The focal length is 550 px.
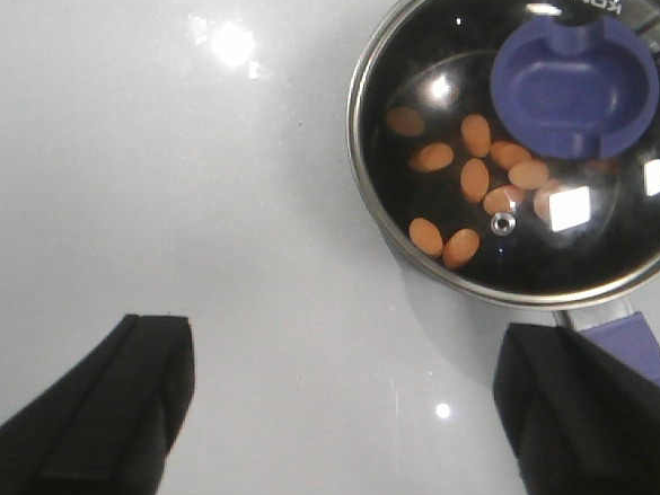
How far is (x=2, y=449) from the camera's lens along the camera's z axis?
0.075 meters

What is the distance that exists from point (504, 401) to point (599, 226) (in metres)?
0.211

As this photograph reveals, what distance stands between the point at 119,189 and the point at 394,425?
226 mm

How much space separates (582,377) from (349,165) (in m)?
0.270

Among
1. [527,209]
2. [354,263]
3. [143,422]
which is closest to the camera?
[143,422]

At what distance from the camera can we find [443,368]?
1.096ft

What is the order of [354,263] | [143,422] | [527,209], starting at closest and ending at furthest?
[143,422], [527,209], [354,263]

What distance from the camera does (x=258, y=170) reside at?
1.161ft

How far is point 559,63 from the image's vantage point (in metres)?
0.212

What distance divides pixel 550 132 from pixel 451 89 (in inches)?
5.72

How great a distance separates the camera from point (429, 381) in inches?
13.15

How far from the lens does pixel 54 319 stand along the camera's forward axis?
13.88 inches

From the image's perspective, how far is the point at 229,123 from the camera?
358 mm

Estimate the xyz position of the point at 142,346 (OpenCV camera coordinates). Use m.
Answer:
(-0.032, 0.017, 0.097)

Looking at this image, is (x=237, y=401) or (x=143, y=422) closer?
(x=143, y=422)

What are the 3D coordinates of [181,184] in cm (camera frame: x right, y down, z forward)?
(-9.5, -4.1, 35.7)

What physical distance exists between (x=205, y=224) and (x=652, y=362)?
0.834 feet

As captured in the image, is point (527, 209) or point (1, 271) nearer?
point (527, 209)

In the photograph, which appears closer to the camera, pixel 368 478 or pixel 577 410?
pixel 577 410

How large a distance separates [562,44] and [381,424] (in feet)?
0.749

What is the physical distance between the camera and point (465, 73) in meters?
0.342

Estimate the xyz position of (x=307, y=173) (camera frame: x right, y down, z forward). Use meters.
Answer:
(-0.014, -0.048, 0.352)

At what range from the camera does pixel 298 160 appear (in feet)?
1.157
